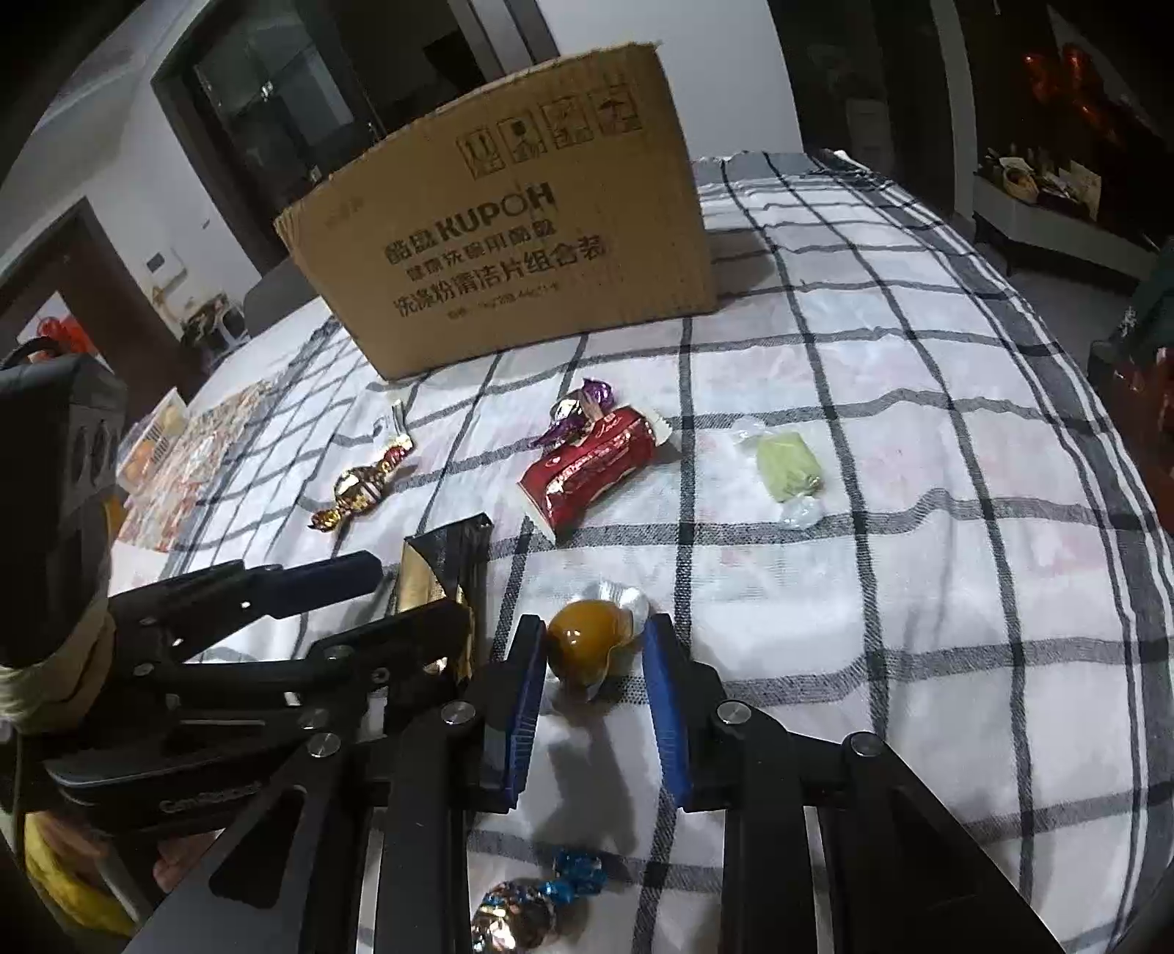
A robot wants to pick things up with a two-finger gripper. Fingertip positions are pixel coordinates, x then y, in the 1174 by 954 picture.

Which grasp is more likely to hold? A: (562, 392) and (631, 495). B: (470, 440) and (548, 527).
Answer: A

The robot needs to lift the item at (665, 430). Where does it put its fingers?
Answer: [[536, 409], [624, 533]]

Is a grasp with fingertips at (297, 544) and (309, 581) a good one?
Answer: No

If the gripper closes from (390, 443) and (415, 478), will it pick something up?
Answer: No

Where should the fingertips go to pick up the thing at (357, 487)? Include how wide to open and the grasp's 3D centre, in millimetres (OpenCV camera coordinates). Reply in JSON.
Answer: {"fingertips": [[309, 547], [420, 439]], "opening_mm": 87, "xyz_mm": [-125, -7, 221]}

